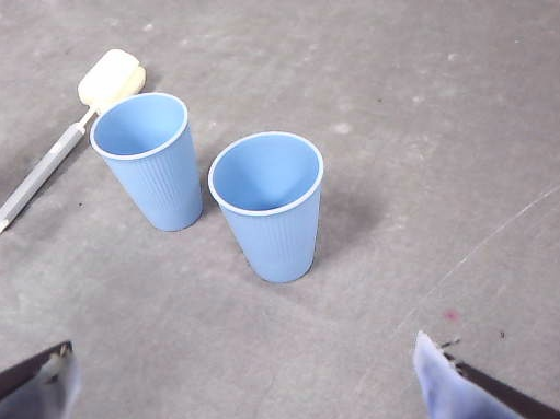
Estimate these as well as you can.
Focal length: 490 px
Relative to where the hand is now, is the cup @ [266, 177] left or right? The cup @ [266, 177]? right.
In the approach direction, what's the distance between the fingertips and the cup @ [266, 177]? The cup @ [266, 177] is 278 mm ahead.
